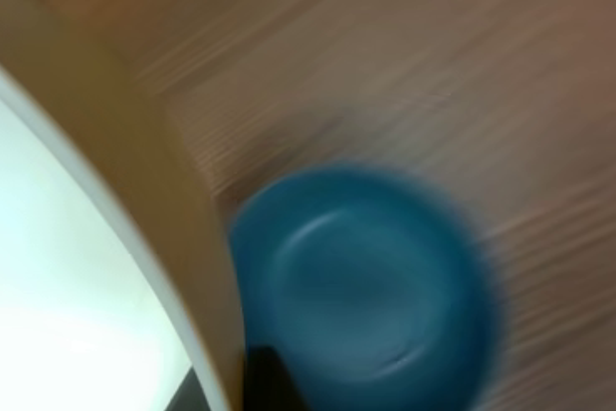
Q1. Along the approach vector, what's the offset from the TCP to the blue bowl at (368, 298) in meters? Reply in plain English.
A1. Still 0.223 m.

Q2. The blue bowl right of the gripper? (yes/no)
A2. Yes

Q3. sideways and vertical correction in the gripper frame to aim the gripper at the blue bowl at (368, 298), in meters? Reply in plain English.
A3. Go 0.089 m right and 0.151 m down.

